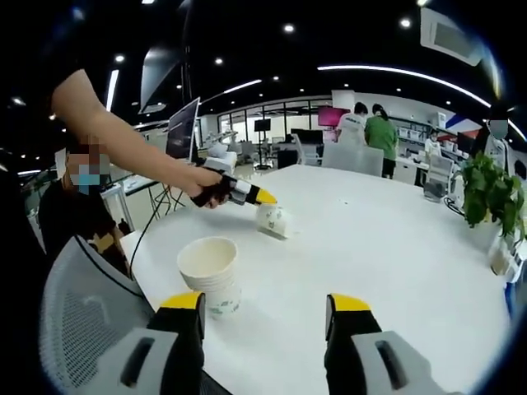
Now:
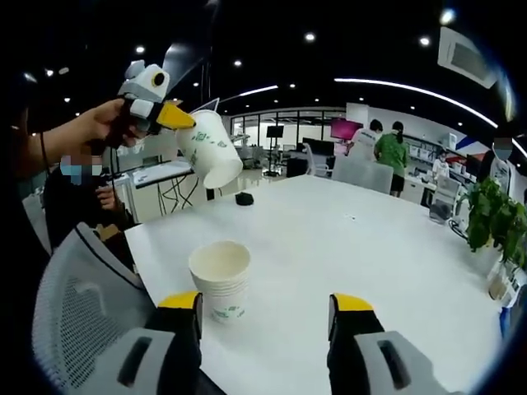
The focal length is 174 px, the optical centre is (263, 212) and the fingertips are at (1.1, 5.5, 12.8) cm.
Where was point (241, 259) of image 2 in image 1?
[228, 253]
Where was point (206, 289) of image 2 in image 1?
[196, 286]
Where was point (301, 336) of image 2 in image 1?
[299, 328]
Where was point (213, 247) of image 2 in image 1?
[200, 244]
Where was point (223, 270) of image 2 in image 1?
[211, 265]
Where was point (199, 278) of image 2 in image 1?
[188, 276]
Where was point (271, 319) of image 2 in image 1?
[266, 312]
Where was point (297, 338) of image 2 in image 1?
[294, 331]
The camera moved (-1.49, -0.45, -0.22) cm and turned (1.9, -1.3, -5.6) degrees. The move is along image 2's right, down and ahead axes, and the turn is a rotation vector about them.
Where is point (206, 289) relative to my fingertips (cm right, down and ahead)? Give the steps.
Same point in image 1: (196, 286)
Lens distortion: too large to triangulate
Depth ≈ 15.9 cm
Right of the camera ≈ -5.9 cm
Down from the camera ≈ 7.9 cm
From the fingertips = (right, down, depth) - fingertips = (-5.9, 7.9, 15.9) - (1.1, 5.5, 12.8) = (-7.0, 2.4, 3.1) cm
If I closed now, would that point be between the fingertips? no
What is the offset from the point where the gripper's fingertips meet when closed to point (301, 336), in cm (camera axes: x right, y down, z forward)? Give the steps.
Same point in image 1: (299, 328)
Lens distortion: too large to triangulate
Depth ≈ 19.2 cm
Right of the camera ≈ 5.2 cm
Down from the camera ≈ 17.2 cm
From the fingertips = (right, down, depth) - fingertips = (5.2, 17.2, 19.2) - (1.1, 5.5, 12.8) = (4.1, 11.7, 6.4) cm
If I closed now, would that point be between the fingertips? no
